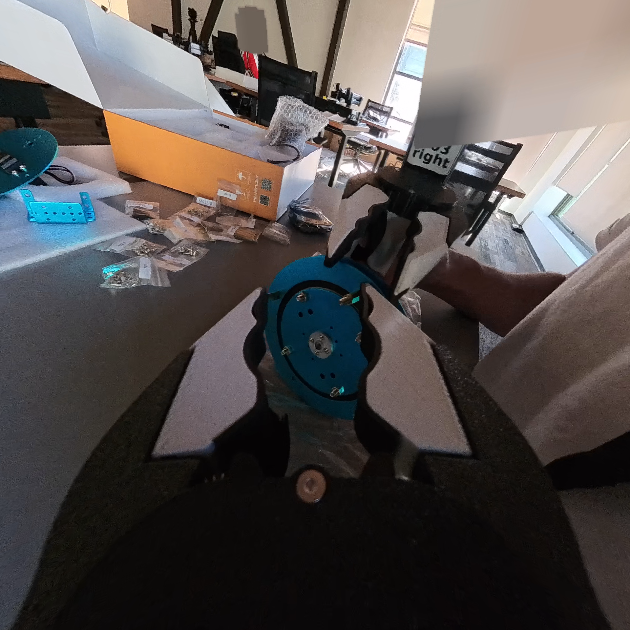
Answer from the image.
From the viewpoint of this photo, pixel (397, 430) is 6.6 cm away.
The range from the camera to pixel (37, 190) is 30.3 cm.
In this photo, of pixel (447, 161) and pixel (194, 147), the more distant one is pixel (194, 147).
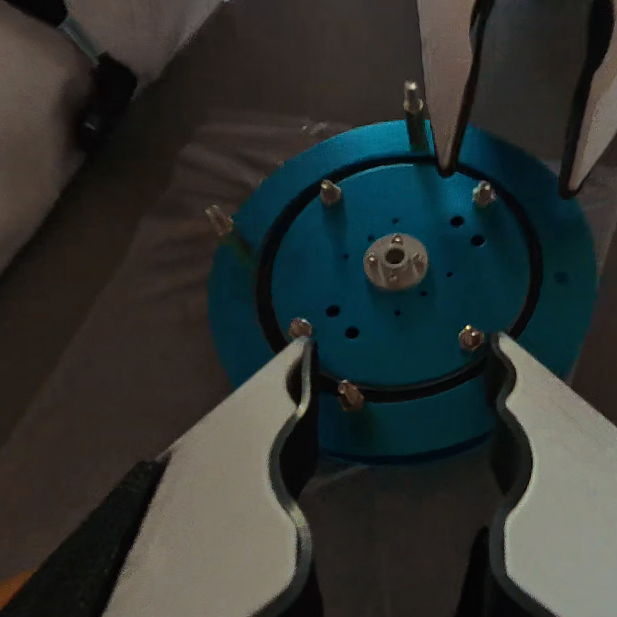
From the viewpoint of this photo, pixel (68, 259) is 24.8 cm away.
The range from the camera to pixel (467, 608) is 13.6 cm.
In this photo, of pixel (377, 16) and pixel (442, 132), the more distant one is pixel (377, 16).
